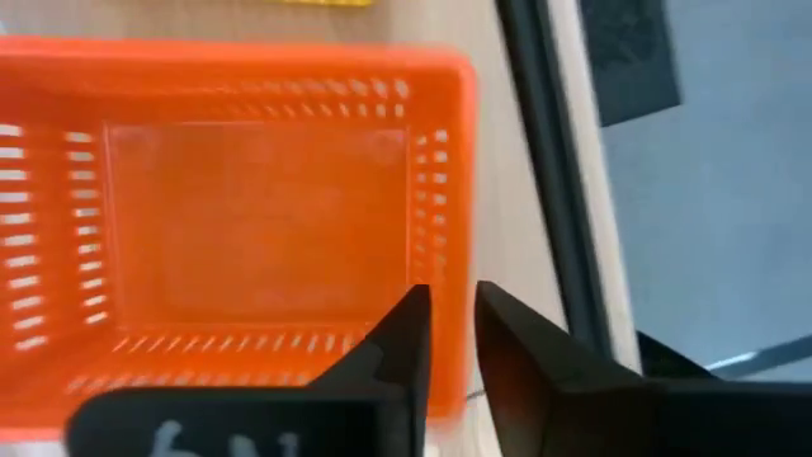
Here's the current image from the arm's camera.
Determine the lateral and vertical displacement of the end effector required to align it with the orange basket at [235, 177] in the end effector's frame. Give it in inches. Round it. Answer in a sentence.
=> That's 4 in left and 1 in up.
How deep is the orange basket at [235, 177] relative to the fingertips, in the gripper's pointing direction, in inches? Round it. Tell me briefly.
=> Roughly 3 in.
